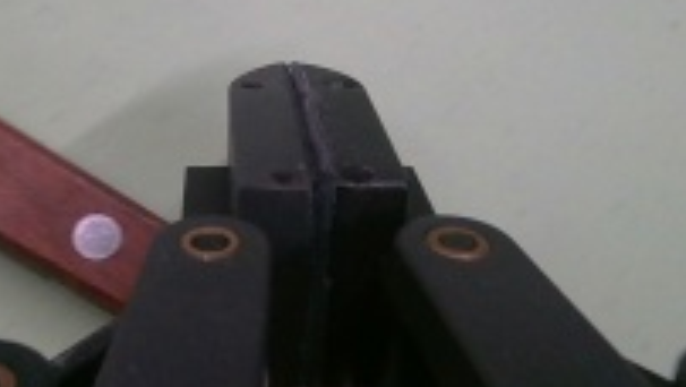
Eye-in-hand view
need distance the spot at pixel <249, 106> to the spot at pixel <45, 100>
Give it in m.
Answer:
The distance is about 0.037 metres.
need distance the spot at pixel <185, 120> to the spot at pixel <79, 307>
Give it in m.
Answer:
The distance is about 0.032 metres.
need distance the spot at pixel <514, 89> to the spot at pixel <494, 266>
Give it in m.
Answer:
The distance is about 0.066 metres.
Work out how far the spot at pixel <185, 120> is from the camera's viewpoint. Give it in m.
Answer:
0.111 metres.
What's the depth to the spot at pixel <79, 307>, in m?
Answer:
Its depth is about 0.103 metres.
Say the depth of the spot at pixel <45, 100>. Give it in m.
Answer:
Roughly 0.105 metres.
